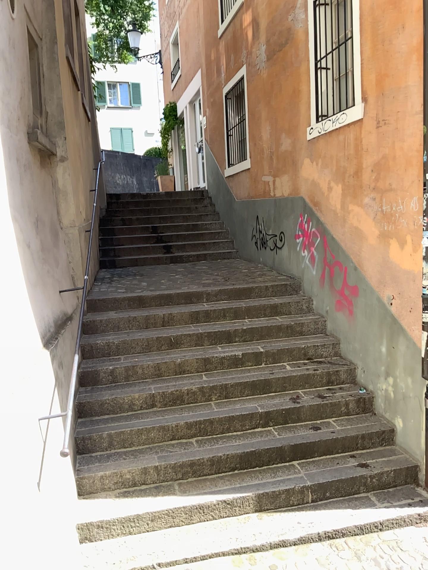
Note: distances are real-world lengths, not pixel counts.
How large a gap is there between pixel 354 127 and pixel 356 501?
311 cm

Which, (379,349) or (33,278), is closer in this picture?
(33,278)

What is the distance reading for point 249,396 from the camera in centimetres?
422

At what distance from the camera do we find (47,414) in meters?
2.84

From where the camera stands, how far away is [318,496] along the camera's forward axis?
3.54 m

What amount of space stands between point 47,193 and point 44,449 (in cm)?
255

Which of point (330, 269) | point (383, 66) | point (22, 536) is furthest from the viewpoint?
point (330, 269)

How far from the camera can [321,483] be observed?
3496 millimetres

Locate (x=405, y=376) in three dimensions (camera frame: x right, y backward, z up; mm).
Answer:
(1522, -3785, -742)

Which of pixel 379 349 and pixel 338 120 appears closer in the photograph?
pixel 379 349

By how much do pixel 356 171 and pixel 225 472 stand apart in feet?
9.19

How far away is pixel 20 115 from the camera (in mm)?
3596

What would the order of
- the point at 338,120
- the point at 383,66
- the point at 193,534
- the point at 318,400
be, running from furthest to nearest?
the point at 338,120, the point at 318,400, the point at 383,66, the point at 193,534

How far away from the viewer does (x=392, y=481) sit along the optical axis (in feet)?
12.1

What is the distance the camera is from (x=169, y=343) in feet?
15.5

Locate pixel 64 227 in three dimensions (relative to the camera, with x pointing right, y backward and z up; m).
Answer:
(-1.58, -4.98, 0.59)

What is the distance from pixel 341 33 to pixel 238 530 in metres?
4.33

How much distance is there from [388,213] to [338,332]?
1444mm

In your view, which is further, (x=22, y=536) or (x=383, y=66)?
(x=383, y=66)

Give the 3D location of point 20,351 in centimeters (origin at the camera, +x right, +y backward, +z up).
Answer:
(-110, -267, -39)

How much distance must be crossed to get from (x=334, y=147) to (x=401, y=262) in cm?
146

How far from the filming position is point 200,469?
361 cm

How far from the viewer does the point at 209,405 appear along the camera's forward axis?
4.12 m
